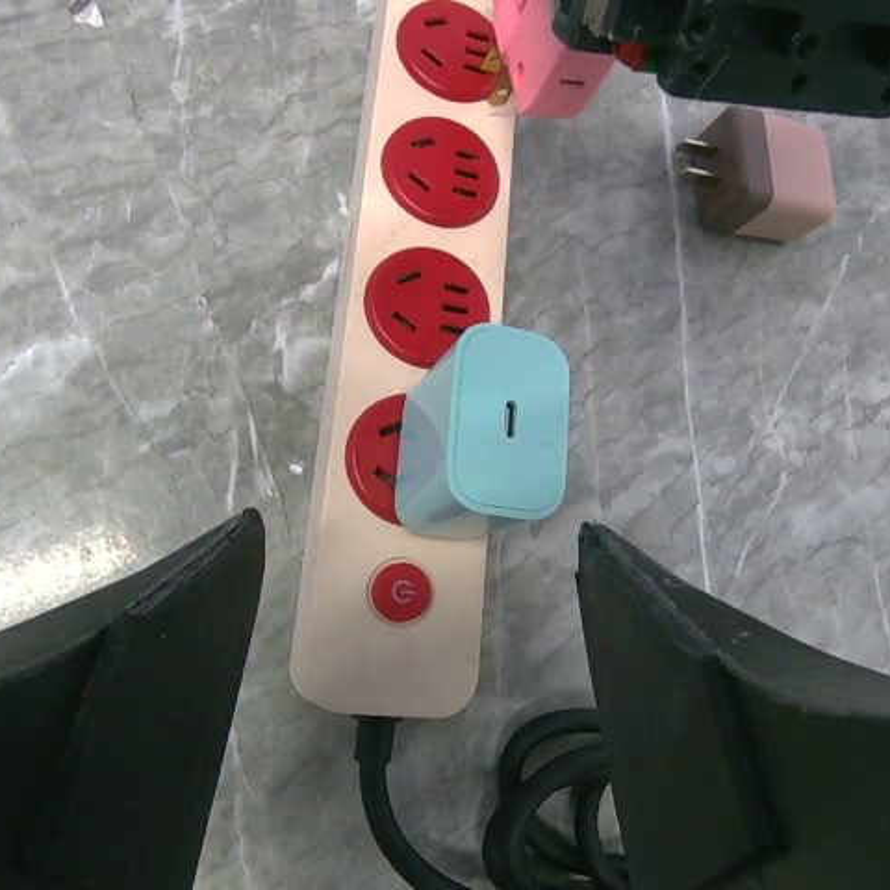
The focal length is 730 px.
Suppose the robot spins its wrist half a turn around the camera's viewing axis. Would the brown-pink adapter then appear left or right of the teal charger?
left
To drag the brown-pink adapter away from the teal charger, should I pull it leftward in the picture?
no
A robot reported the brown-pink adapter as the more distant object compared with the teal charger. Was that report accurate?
yes
